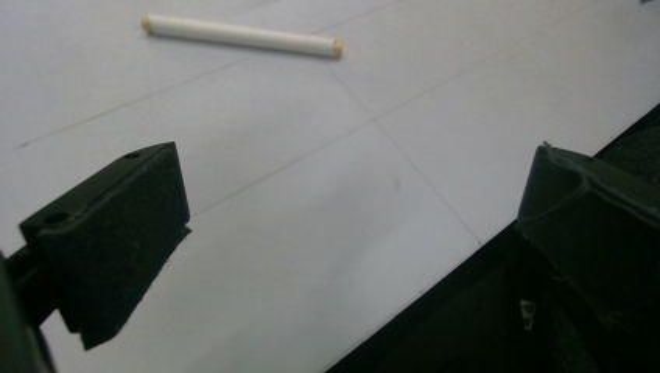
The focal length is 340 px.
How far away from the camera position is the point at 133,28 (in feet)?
0.815

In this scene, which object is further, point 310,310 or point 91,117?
point 91,117

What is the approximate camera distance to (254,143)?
0.710 ft

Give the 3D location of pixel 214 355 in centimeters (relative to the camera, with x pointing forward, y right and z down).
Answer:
(16.1, -5.6, 8.1)

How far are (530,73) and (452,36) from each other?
71 mm

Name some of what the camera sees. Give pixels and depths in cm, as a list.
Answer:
- white stick (242, 36): 24.8 cm

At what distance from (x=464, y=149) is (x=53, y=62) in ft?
0.939

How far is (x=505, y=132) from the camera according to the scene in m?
0.245

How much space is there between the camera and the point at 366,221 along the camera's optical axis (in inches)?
7.94

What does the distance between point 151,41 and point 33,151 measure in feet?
0.354

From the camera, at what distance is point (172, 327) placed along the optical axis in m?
0.164

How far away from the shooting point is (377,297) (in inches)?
7.20

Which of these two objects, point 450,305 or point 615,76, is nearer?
point 450,305

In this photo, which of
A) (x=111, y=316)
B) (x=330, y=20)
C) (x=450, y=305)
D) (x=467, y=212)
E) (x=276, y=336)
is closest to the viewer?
(x=111, y=316)

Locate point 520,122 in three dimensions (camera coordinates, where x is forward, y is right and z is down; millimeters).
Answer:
(252, 143, -49)

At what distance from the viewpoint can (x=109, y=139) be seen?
0.206 metres

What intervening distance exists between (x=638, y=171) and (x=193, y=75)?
0.320 m

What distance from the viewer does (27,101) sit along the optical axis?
0.692 feet
